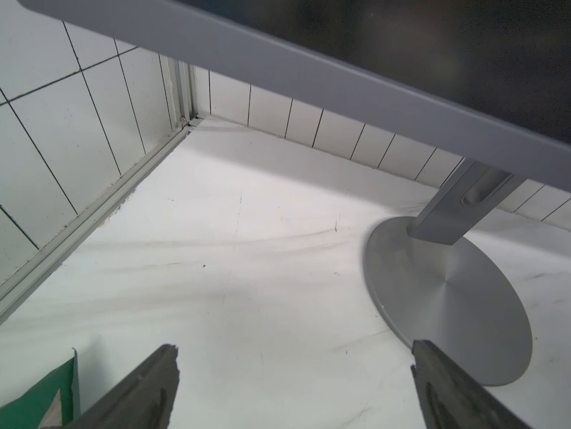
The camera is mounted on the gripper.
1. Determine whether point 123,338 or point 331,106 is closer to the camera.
Point 331,106.
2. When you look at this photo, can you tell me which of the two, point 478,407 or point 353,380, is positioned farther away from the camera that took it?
Point 353,380.
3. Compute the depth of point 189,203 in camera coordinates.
11.8 inches.
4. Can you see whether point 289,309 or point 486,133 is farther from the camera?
Point 289,309.
